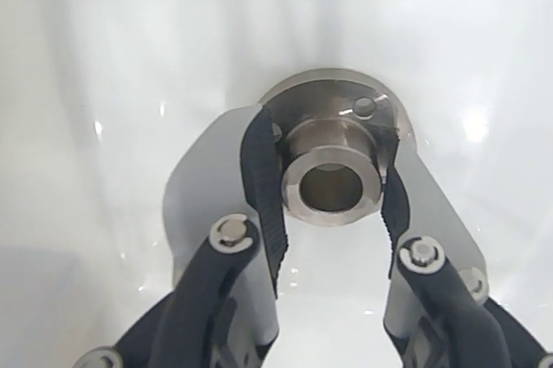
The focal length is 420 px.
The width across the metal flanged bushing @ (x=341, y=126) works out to 4.2 centimetres.
